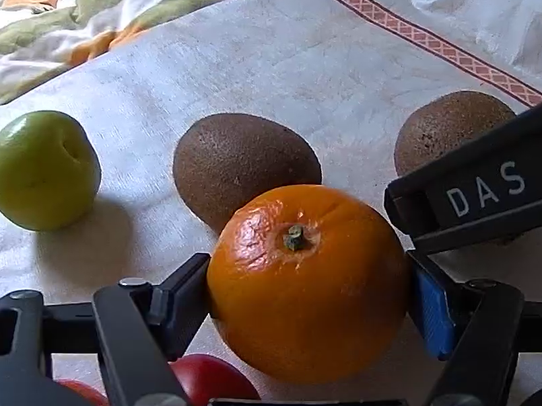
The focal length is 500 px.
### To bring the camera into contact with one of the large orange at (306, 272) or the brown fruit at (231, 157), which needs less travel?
The large orange.

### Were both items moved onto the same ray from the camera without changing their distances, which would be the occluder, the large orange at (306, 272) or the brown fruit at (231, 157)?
The large orange.

